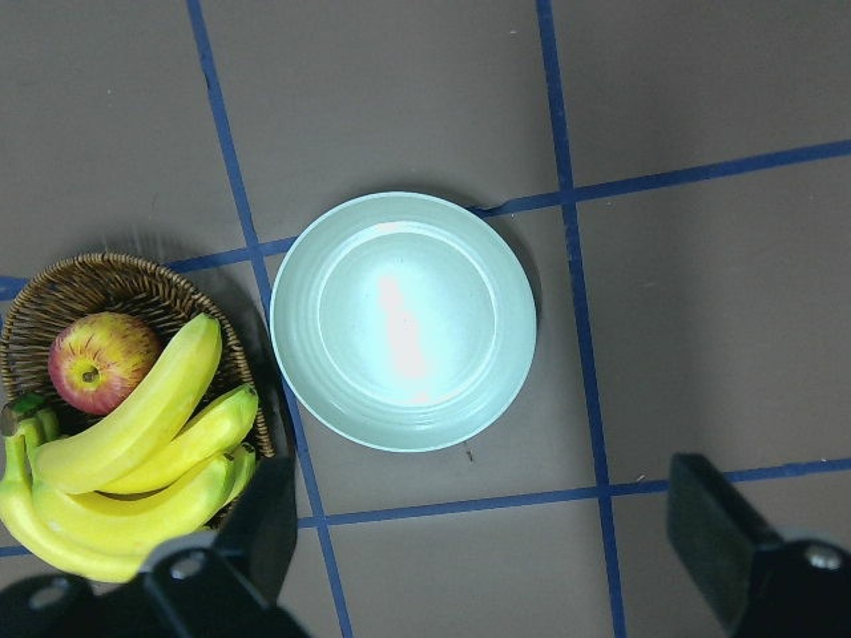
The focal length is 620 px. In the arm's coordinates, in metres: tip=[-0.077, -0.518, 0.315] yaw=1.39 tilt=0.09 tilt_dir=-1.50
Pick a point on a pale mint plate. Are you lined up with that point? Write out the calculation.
Pale mint plate: at (403, 309)
Going straight down, the gripper lands at: (496, 276)
Gap right in the image ≈ -0.069 m
Gap up in the image ≈ -0.026 m
Image right, in the arm's axes = (cos(yaw), sin(yaw)) = (cos(1.39), sin(1.39)) = (0.180, 0.984)
Image up, in the arm's axes = (-sin(yaw), cos(yaw)) = (-0.984, 0.180)
Move = gap right × image right + gap up × image up = -0.069 × (0.180, 0.984) + (-0.026) × (-0.984, 0.180) = (0.013, -0.073) m
Goal = tip + move = (-0.077, -0.518) + (0.013, -0.073) = (-0.064, -0.591) m
Length of the move = √(0.013² + (-0.073)²) = 0.074 m
Lined up (within 0.02 m)? 0.074 ≥ 0.02, so no
